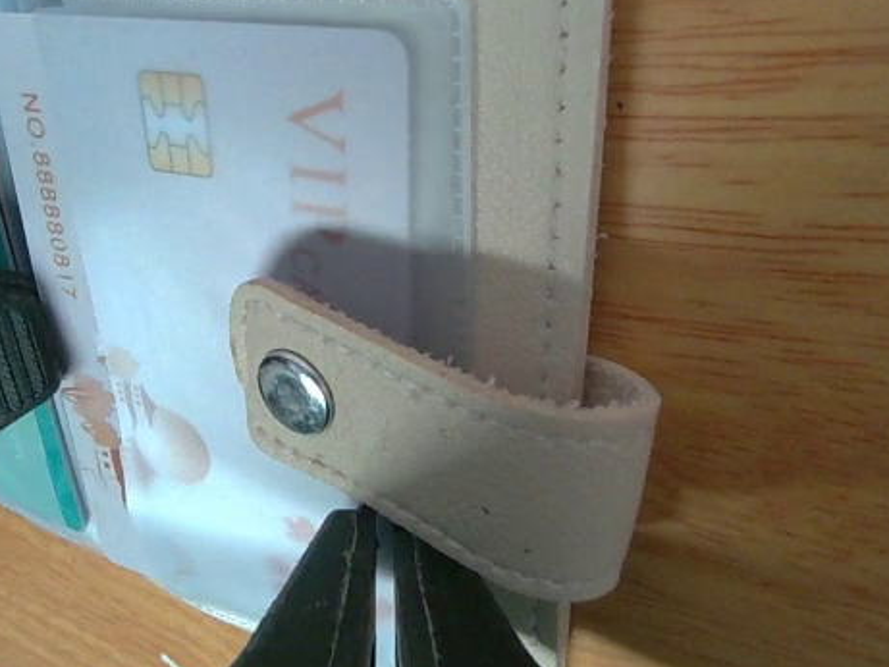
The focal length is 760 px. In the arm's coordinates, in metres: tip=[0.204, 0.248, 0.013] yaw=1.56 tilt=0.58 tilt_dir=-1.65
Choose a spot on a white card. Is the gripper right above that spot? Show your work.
White card: at (195, 159)
Where the gripper would land: (385, 548)
Gap right in the picture ≈ -0.021 m
Gap up in the picture ≈ 0.048 m
Picture right, in the arm's axes = (cos(yaw), sin(yaw)) = (cos(1.56), sin(1.56)) = (0.011, 1.000)
Picture up, in the arm's axes = (-sin(yaw), cos(yaw)) = (-1.000, 0.011)
Move = gap right × picture right + gap up × picture up = -0.021 × (0.011, 1.000) + 0.048 × (-1.000, 0.011) = (-0.048, -0.020) m
Target = tip + move = (0.204, 0.248) + (-0.048, -0.020) = (0.156, 0.228) m
Length of the move = √((-0.048)² + (-0.020)²) = 0.052 m
Lined up (within 0.02 m)? 0.052 ≥ 0.02, so no
